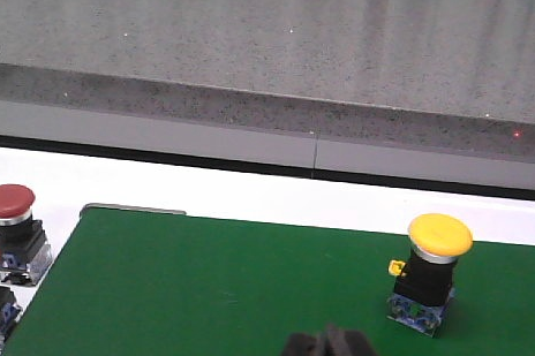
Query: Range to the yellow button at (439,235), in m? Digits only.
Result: 0.325
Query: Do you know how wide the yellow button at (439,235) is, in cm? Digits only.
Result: 3.7
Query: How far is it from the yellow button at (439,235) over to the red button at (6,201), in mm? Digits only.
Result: 318
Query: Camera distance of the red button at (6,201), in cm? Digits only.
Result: 42.3
